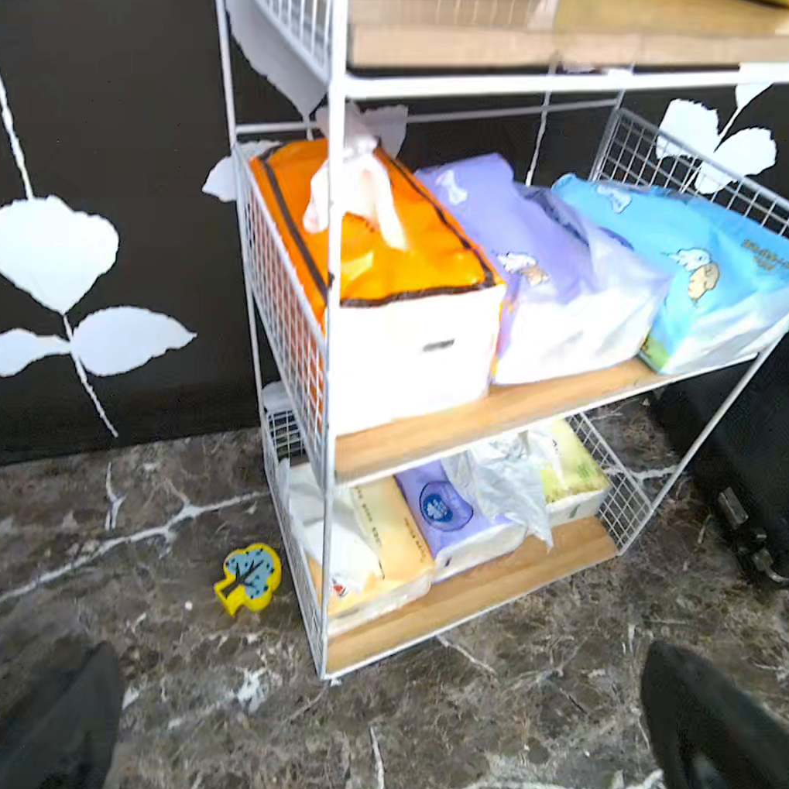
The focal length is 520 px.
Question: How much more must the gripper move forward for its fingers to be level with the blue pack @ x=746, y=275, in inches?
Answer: 8.4 in

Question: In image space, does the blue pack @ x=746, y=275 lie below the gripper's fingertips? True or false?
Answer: false

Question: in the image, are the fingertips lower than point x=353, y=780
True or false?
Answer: false

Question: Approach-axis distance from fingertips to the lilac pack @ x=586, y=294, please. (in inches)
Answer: 7.2 in

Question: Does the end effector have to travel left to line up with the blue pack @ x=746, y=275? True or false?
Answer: false

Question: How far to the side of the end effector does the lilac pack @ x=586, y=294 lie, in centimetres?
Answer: right 9.7 cm

